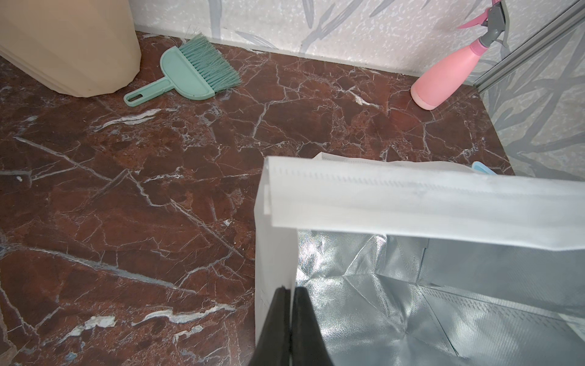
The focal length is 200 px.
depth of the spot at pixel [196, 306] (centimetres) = 28.1
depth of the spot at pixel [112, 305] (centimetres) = 26.0
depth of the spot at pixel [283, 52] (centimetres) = 48.5
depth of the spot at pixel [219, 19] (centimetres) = 43.6
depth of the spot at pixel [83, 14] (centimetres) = 23.8
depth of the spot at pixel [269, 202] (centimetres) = 8.2
